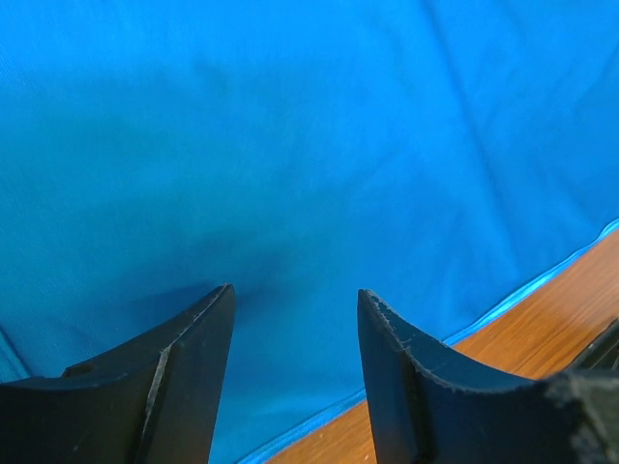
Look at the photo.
Prompt: Is the point at (x=560, y=354) nearer the camera than the point at (x=67, y=333), or is it the reverse?
Response: I'd say the point at (x=67, y=333).

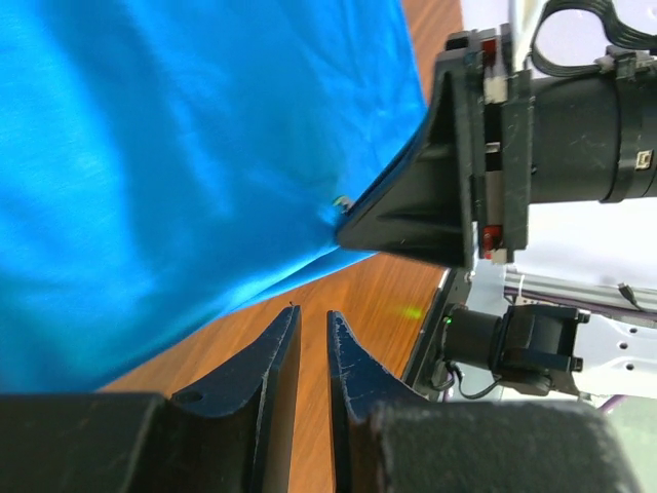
Prompt: Is the point at (x=633, y=207) nearer the camera than the point at (x=463, y=364), or is it the reverse?
Response: I'd say the point at (x=463, y=364).

